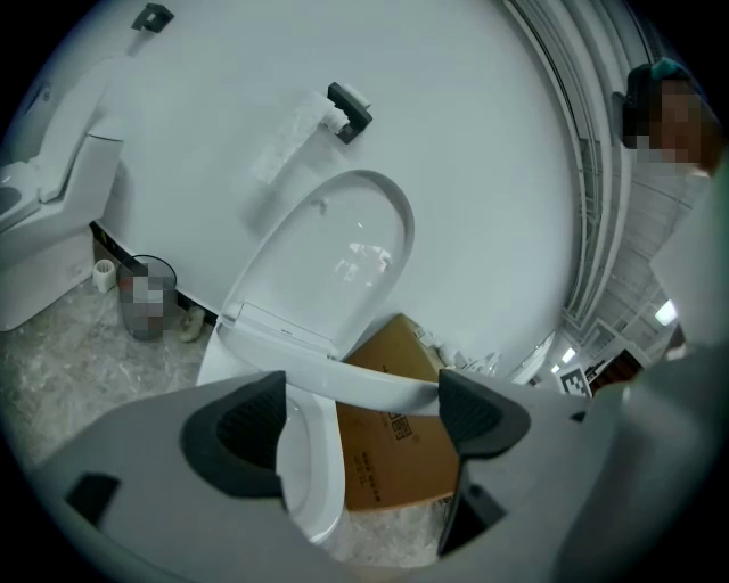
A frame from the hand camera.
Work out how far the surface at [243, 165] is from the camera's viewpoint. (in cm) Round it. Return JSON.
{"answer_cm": 43}

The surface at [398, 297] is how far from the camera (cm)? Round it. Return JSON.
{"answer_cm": 88}

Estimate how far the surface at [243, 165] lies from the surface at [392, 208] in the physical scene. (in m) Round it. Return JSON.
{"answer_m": 0.53}

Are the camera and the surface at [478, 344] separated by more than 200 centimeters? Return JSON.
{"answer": false}

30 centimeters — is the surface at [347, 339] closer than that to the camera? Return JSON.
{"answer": false}

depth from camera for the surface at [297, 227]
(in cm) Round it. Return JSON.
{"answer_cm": 38}

